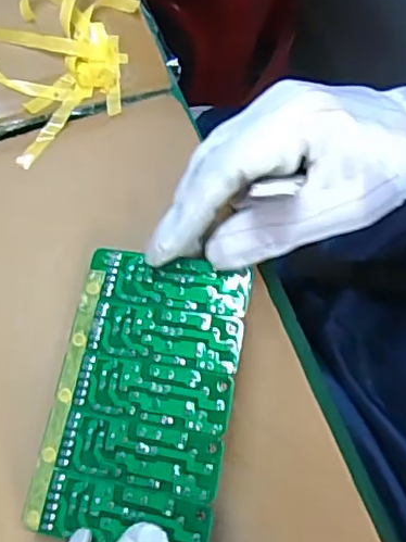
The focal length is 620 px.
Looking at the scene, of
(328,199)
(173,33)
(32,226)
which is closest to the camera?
(328,199)

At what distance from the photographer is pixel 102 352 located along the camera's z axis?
0.914ft

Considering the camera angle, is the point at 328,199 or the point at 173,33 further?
the point at 173,33

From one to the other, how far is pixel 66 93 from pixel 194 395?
19.0 cm

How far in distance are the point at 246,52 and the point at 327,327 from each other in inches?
22.62

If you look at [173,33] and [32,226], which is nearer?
[32,226]

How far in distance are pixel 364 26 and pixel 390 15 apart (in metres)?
0.073

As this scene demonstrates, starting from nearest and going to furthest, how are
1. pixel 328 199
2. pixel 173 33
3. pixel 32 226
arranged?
1. pixel 328 199
2. pixel 32 226
3. pixel 173 33

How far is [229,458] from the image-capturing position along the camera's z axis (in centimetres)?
29.0

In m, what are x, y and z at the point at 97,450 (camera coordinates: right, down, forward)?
(-0.046, 0.076, 0.262)

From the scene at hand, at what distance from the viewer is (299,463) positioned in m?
0.294

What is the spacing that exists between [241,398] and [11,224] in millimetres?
147

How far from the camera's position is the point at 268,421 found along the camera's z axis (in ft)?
0.982

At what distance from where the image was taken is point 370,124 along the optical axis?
10.69 inches

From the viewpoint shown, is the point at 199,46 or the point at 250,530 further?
the point at 199,46

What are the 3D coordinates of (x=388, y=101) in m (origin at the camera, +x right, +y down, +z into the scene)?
(0.082, -0.077, 0.289)

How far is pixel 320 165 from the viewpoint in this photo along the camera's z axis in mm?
271

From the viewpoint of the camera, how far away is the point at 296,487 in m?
0.290

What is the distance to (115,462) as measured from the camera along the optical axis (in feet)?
0.848

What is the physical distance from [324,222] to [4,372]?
165 mm

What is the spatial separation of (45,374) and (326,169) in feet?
0.528

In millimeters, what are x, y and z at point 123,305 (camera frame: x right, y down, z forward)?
(-38, 16, 287)

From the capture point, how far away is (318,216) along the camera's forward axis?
10.85 inches
